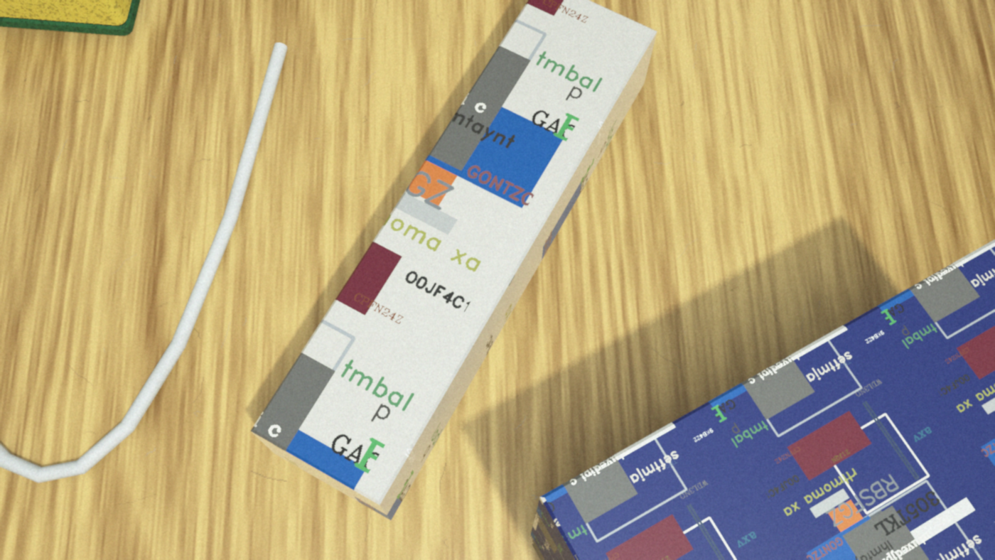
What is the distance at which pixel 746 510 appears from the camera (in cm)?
24.4

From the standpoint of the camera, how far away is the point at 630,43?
1.161 feet

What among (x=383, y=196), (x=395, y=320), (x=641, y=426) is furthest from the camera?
(x=383, y=196)

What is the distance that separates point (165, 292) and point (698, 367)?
0.612 ft

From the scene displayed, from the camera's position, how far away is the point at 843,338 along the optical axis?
259mm

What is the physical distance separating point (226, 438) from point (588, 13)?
0.19m

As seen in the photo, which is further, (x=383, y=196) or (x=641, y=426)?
(x=383, y=196)

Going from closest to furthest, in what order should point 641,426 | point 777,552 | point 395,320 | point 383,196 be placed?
1. point 777,552
2. point 395,320
3. point 641,426
4. point 383,196

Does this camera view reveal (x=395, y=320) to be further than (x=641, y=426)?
No

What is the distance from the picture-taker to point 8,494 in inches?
13.21

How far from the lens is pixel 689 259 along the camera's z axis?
1.195 ft

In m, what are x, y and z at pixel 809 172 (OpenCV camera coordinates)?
(0.114, -0.039, 0.376)

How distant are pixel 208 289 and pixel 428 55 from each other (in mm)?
121

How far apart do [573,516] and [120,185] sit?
8.74 inches

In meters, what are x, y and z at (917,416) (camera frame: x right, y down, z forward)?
(0.103, 0.033, 0.252)

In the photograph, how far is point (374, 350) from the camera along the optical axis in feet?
1.03

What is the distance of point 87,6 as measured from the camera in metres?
0.38

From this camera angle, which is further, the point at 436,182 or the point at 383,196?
the point at 383,196

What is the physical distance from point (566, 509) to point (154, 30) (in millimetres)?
262

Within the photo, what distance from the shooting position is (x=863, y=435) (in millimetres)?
250

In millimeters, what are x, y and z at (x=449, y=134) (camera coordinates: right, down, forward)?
(-16, -48, 342)

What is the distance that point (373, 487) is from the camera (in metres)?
0.30

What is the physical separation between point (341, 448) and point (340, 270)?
0.261 ft
